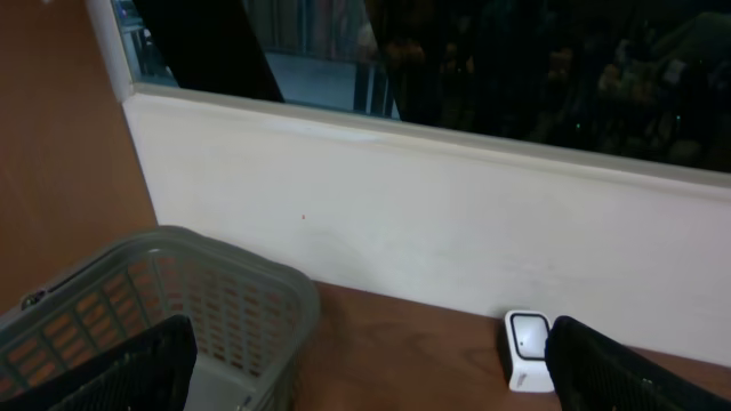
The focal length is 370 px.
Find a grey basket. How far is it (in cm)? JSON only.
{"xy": [168, 273], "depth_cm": 53.3}
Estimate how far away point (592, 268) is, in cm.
67.6
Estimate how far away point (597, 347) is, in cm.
7.5
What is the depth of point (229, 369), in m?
0.611
